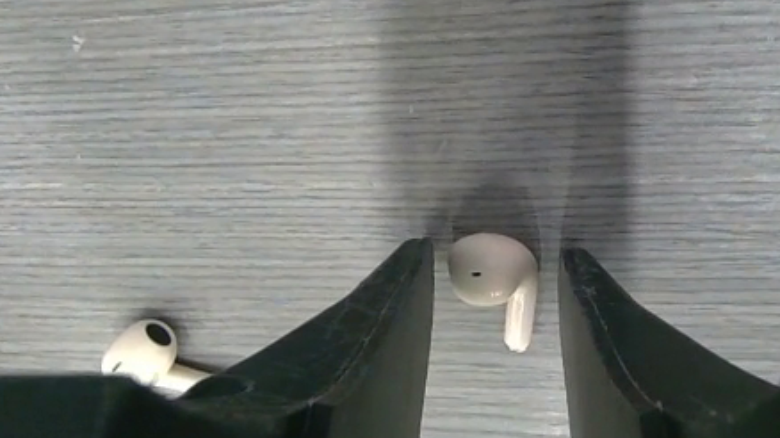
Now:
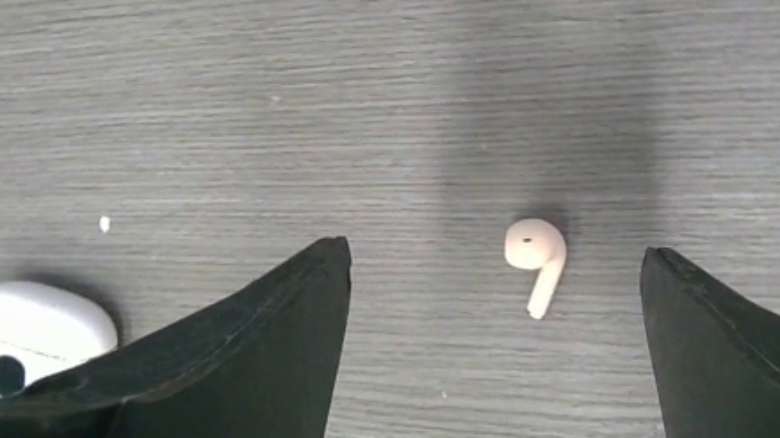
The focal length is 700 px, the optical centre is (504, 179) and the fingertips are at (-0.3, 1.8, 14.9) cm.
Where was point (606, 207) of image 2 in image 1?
[596, 193]
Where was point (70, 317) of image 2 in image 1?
out of view
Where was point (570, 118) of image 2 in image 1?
[540, 67]
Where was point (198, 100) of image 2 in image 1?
out of view
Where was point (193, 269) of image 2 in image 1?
[21, 272]
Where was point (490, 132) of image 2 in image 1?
[418, 89]
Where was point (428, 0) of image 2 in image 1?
out of view
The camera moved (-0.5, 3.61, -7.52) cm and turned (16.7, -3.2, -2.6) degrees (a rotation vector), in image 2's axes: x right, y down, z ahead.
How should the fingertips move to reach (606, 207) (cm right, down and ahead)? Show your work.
Same point in image 1: (596, 193)
Lens distortion: small
Without the rotation = (596, 193) rotated by (-16.7, 3.2, 2.6) degrees = (637, 411)
Shift in y = 411 - 207 = 204 px
Pixels from centre = 411 - 179 = 232 px
Depth = (focal length · move down - pixels from centre · move ahead) / shift = (700 · 3.61 - 232 · (-7.52)) / 204 = (2527 - (-1744.64)) / 204 = 4271.64 / 204 = 20.9 cm
Right of the camera = (x - centre x) · depth / focal length = (606 - 504) · 20.9 / 700 = 3.0 cm
Down from the camera = (y - centre y) · depth / focal length = (207 - 179) · 20.9 / 700 = 0.8 cm
Offset = (right, down, depth) - fingertips = (3.0, 0.8, 20.9) - (-0.3, 1.8, 14.9) = (3.3, -1.0, 6.0) cm
If I closed now, would that point be between the fingertips? no
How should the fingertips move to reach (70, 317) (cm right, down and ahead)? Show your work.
Same point in image 1: out of view, so can't triangulate
Depth by eye ≈ 23.3 cm
Right of the camera ≈ -14.7 cm
Down from the camera ≈ 4.7 cm
Offset = (right, down, depth) - fingertips = (-14.7, 4.7, 23.3) - (-0.3, 1.8, 14.9) = (-14.4, 2.9, 8.4) cm
If I closed now, would that point be between the fingertips? no
